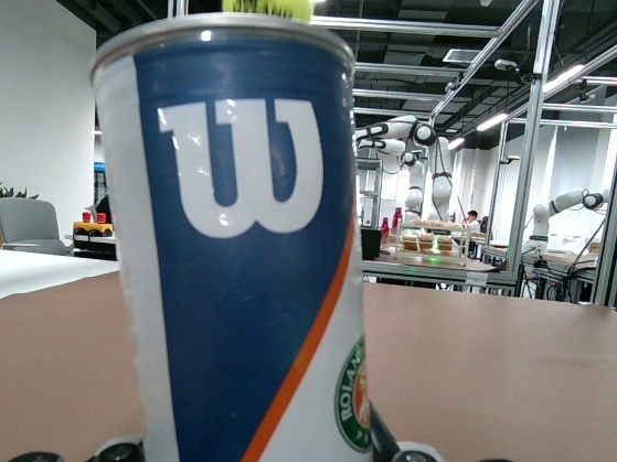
Question: What's the fingertip-to-target distance if the target is the can near <226, 113> in m?
Answer: 0.121

